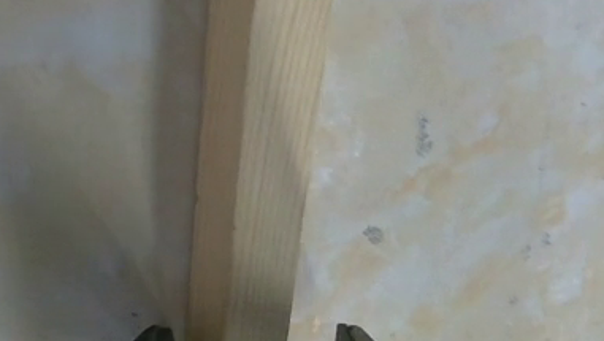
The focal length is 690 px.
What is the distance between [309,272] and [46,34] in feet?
0.26

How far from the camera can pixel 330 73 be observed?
0.478 feet

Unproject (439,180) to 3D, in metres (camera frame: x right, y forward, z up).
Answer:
(0.033, 0.169, -0.003)

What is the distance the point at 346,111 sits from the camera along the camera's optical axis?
0.494 feet

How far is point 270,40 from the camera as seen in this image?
0.404ft

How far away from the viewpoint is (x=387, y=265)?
0.17 metres

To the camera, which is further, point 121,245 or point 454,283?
point 454,283

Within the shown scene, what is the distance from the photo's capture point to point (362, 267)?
16.8 centimetres

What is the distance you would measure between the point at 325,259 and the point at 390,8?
0.188ft

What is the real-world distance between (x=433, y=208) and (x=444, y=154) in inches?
0.55

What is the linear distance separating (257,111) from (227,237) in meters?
0.03

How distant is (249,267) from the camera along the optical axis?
0.13 meters

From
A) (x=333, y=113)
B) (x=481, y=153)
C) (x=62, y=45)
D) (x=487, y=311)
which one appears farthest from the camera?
(x=487, y=311)

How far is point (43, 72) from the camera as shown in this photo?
0.12 metres

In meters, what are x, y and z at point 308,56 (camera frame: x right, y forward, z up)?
(0.001, 0.127, 0.020)

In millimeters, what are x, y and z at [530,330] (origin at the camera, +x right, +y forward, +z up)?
(68, 206, -48)

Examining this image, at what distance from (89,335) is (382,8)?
9.2cm

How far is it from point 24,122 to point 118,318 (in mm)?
47

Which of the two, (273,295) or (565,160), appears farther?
(565,160)

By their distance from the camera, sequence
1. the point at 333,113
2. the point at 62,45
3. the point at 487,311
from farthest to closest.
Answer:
the point at 487,311
the point at 333,113
the point at 62,45

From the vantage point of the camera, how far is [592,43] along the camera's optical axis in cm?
17.6

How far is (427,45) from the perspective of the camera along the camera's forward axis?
0.15 m

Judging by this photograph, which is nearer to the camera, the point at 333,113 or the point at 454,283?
the point at 333,113
